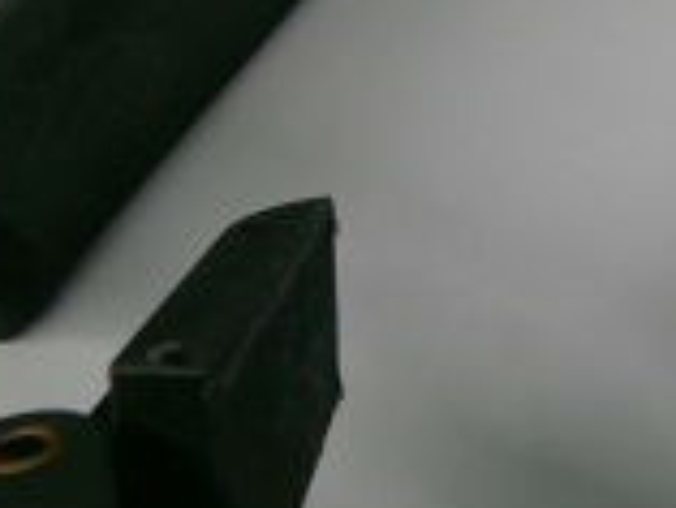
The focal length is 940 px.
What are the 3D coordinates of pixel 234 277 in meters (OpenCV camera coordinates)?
(-0.009, 0.002, 0.085)

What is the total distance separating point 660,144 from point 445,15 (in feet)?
0.16

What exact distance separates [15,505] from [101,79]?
9.7 cm

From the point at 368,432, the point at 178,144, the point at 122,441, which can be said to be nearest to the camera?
the point at 122,441

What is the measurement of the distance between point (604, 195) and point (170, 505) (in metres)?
0.10

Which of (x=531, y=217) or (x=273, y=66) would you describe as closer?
(x=531, y=217)

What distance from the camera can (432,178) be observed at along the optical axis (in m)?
0.16

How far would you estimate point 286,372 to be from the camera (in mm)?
83

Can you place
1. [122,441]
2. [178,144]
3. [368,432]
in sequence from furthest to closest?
1. [178,144]
2. [368,432]
3. [122,441]

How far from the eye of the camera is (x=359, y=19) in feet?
0.58

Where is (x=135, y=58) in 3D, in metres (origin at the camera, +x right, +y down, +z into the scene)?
(-0.031, -0.031, 0.154)

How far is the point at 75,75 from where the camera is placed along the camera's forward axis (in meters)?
0.15

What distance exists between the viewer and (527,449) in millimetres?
131

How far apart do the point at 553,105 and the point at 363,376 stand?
0.06 metres

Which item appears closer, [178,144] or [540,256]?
[540,256]

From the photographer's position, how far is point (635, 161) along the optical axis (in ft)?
0.49

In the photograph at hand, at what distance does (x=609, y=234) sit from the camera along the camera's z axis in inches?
5.64

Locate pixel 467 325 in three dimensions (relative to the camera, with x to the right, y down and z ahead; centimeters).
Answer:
(2.0, 1.1, 14.2)

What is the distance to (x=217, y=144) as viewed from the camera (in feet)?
0.55

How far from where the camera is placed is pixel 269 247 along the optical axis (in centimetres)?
9.1
